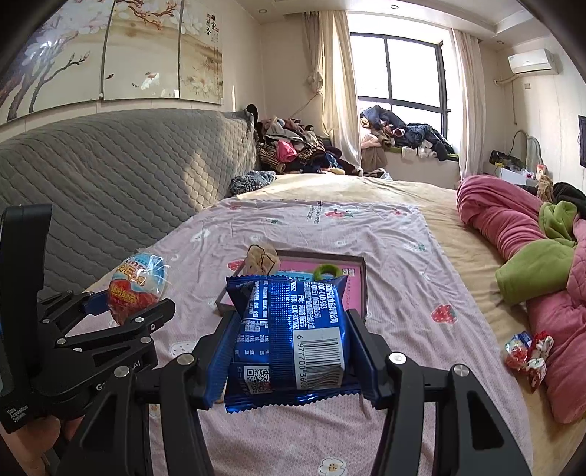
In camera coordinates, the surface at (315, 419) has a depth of 0.230 m.
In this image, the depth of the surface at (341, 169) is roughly 2.039 m.
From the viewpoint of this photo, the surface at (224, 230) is 0.819 m away.
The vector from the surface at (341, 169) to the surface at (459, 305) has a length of 1.822 m.
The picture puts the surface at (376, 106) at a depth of 2.695 m.
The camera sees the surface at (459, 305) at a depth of 0.399 m.
